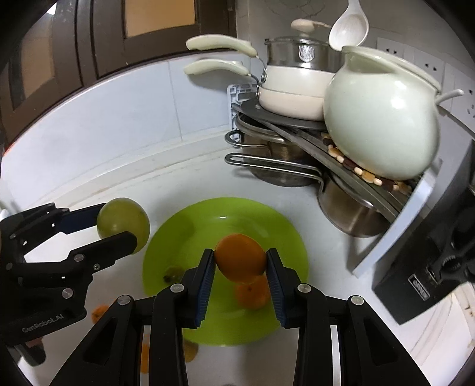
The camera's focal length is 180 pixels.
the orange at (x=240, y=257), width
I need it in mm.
29
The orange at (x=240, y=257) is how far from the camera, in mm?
106
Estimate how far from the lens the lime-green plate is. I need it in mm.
277
